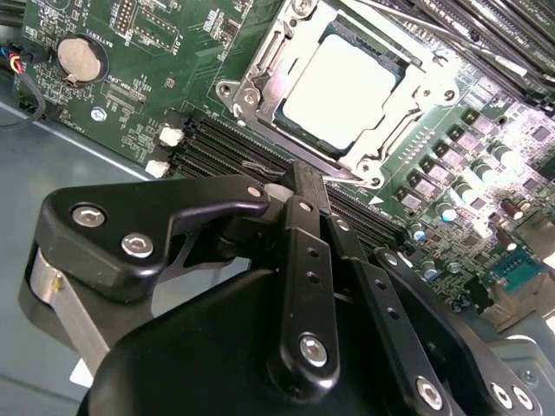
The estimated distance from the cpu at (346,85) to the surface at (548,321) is 17 centimetres.
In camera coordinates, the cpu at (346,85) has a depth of 16 centimetres.
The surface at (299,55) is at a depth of 15 centimetres.
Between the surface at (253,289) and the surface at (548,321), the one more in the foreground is the surface at (253,289).
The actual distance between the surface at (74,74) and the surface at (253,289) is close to 15 centimetres.
